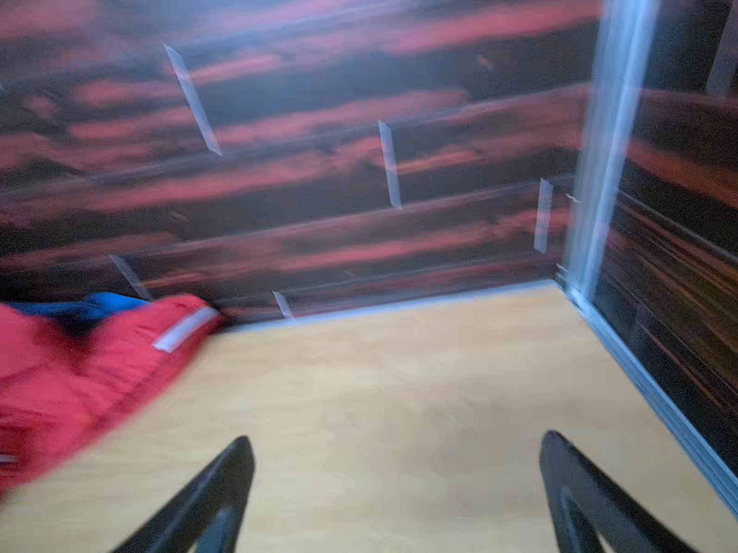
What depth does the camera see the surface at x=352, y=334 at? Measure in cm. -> 48.9 cm
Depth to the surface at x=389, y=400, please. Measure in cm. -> 38.2 cm
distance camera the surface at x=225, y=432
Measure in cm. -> 39.3 cm
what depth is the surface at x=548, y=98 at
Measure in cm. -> 37.5 cm
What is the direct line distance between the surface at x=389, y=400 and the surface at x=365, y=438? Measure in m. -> 0.051 m
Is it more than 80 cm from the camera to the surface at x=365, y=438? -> no
